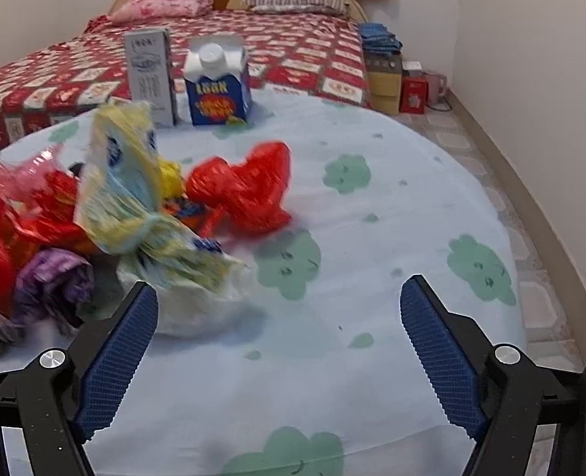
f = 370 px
> the depth at point x=114, y=140?
185 mm
> Point to any cloth, then give the depth in mm.
x=339, y=362, 182 mm
> Does this frame include the tall grey box? Reply YES or NO.
YES
> Where in the image do you see the blue carton, and how far from the camera (in mm)?
x=217, y=89, 414 mm
> Looking at this photo, what's the depth of the red wrapper seen at x=246, y=185?
245 mm
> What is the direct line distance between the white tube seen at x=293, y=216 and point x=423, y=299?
Not found
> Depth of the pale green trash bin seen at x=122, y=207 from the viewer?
No pale green trash bin visible
